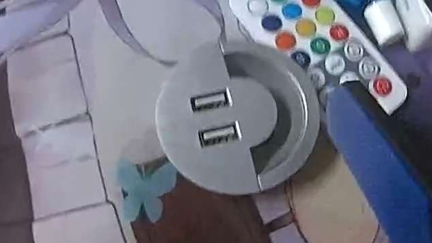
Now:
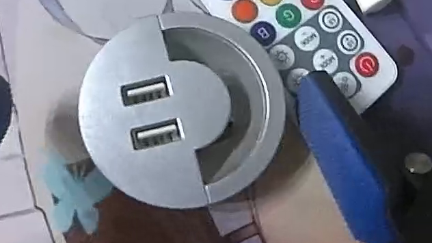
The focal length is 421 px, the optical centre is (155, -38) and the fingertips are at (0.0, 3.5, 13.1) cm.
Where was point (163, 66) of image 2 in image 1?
[224, 82]
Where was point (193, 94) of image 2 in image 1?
[248, 104]
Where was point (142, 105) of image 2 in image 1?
[207, 112]
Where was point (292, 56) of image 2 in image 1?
[323, 78]
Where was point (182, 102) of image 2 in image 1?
[239, 110]
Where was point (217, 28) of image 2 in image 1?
[267, 54]
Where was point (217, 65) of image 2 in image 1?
[266, 82]
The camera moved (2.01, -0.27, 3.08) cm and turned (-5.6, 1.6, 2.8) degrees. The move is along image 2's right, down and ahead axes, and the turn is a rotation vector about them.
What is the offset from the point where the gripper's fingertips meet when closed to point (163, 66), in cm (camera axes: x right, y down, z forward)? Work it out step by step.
In image 1: (224, 82)
Lens distortion: small
Without the rotation = (224, 82) rotated by (5.6, -1.6, -2.8) degrees = (215, 35)
Disparity in x = 215 - 163 = 52 px
Pixels from centre = 215 - 155 = 60 px
Depth = (focal length · move right - pixels from centre · move ahead) / disparity = (421 · 2.01 - 60 · 3.08) / 52 = (846.21 - 184.8) / 52 = 661.41 / 52 = 12.7 cm
Right of the camera = (x - centre x) · depth / focal length = (163 - 155) · 12.7 / 421 = 0.2 cm
Down from the camera = (y - centre y) · depth / focal length = (66 - (-38)) · 12.7 / 421 = 3.1 cm
Offset = (right, down, depth) - fingertips = (0.2, 3.1, 12.7) - (0.0, 3.5, 13.1) = (0.2, -0.4, -0.4) cm
Between the fingers? yes
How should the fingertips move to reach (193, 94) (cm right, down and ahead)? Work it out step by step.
In image 1: (248, 104)
Lens distortion: too large to triangulate
Estimated depth ≈ 11.4 cm
Right of the camera = (x - centre x) · depth / focal length = (193 - 155) · 11.4 / 421 = 1.0 cm
Down from the camera = (y - centre y) · depth / focal length = (94 - (-38)) · 11.4 / 421 = 3.6 cm
Offset = (right, down, depth) - fingertips = (1.0, 3.6, 11.4) - (0.0, 3.5, 13.1) = (1.0, 0.1, -1.7) cm
Between the fingers? yes
